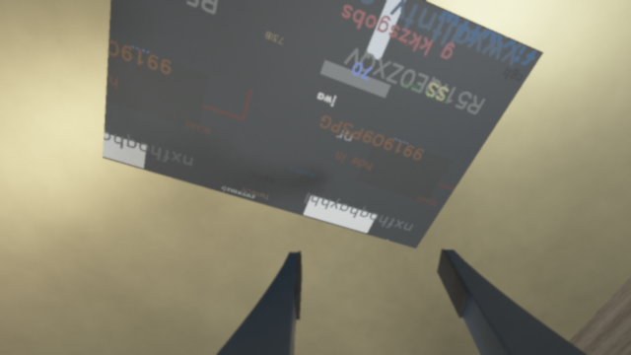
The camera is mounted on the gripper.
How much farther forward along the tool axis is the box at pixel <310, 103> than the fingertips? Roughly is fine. 9 cm.
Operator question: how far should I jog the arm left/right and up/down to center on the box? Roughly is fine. 3 cm to the left, 5 cm up.
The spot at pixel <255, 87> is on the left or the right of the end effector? Left.
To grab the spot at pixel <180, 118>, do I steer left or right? Left.
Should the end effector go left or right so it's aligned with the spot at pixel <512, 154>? Right.
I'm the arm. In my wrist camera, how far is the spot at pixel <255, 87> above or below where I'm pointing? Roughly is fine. 6 cm up.
